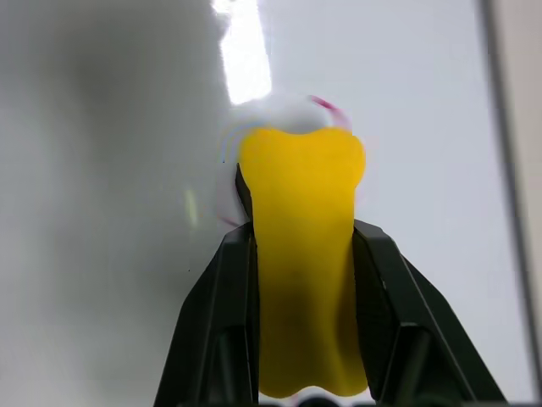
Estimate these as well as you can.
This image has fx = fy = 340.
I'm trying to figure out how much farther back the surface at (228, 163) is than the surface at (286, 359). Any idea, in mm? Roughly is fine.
22 millimeters

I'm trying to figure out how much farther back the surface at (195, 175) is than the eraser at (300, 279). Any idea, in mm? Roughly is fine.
23 millimeters

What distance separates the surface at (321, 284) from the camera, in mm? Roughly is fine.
81 millimeters

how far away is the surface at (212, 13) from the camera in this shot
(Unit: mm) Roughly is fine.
98 millimeters

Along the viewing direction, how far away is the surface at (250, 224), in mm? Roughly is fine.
92 millimeters

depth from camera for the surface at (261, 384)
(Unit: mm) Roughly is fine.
84 millimeters

